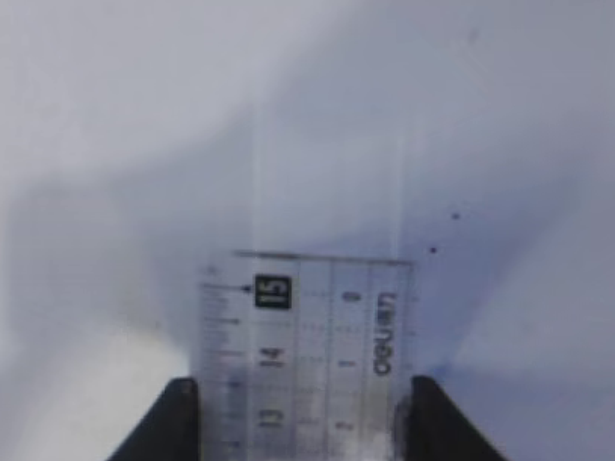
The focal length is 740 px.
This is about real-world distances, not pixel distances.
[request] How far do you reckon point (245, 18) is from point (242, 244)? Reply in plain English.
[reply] Approximately 1.4 inches.
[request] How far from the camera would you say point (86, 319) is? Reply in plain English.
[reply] Somewhere near 5.0 inches.
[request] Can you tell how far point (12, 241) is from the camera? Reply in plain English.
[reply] Maybe 4.9 inches.
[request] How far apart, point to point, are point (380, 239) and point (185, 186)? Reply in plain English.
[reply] About 1.3 inches apart.
